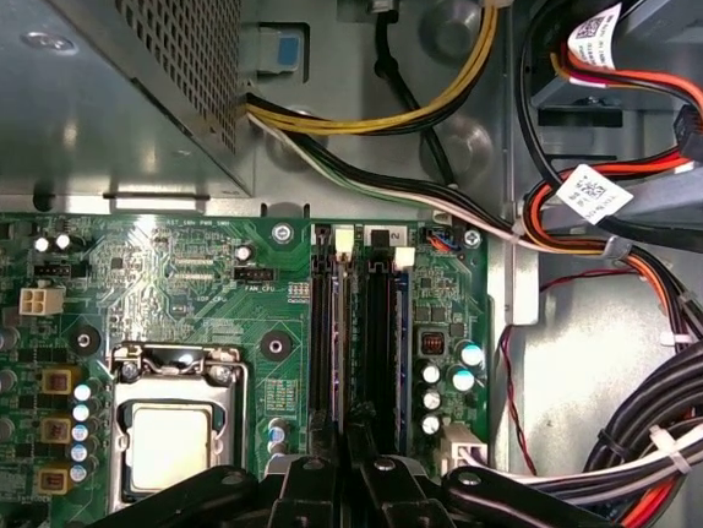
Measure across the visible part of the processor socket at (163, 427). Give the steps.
Actual span ≈ 5.0 cm
Edges: (112, 427), (246, 427)
Span in the image = 246 − 112 = 134 px
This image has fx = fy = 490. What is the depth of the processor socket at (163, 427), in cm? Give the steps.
Distance from the camera = focal length × actual span ÷ span in the image = 490 × 5.0 ÷ 134 = 18.3 cm
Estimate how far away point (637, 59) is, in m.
0.144
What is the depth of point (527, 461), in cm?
18.9
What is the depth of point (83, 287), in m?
0.190
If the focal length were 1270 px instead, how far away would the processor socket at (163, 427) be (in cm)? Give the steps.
Distance from the camera = focal length × actual span ÷ span in the image = 1270 × 5.0 ÷ 134 = 47.4 cm
